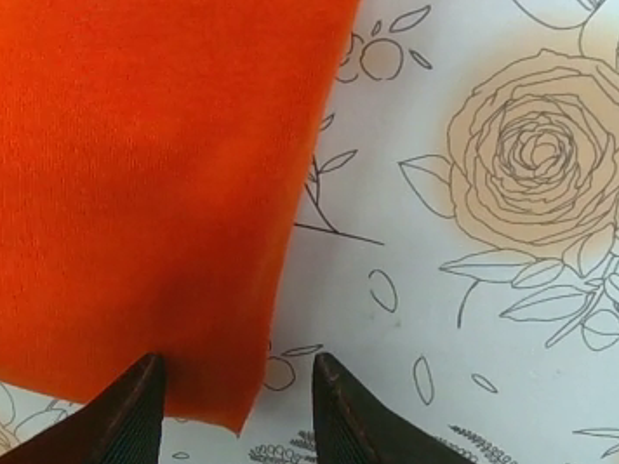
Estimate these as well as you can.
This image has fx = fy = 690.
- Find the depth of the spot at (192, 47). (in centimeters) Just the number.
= 13.3
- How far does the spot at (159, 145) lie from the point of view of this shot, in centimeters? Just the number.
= 13.9
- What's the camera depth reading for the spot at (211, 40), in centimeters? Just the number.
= 13.3
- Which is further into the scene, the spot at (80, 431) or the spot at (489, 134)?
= spot at (489, 134)
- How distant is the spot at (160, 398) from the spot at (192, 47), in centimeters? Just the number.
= 7.0
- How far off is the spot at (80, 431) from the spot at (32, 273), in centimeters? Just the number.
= 6.5
